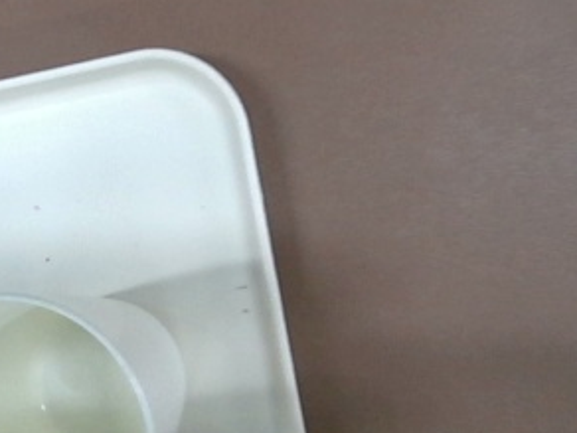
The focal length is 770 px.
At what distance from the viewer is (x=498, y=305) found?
10.20 inches

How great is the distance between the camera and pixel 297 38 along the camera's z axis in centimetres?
26.4

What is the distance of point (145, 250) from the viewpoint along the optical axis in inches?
10.48

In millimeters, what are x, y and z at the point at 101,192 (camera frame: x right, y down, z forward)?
(-66, -9, 267)

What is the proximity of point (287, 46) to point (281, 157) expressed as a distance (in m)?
0.039

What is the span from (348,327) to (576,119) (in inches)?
4.07

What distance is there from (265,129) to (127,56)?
5.4 cm

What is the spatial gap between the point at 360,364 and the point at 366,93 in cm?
9.2

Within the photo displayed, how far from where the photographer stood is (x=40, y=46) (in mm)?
272

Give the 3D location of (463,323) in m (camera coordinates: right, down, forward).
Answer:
(0.058, 0.035, 0.260)

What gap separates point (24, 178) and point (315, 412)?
13.1cm

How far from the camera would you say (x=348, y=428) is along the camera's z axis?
0.263 m

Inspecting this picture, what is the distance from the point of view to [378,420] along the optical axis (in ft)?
0.861

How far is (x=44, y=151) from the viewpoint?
0.882ft

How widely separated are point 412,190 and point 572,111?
5.9 centimetres

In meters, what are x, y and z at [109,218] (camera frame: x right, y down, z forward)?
(-0.063, 0.000, 0.267)

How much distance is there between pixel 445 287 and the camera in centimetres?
26.0

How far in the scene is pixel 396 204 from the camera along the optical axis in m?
0.262
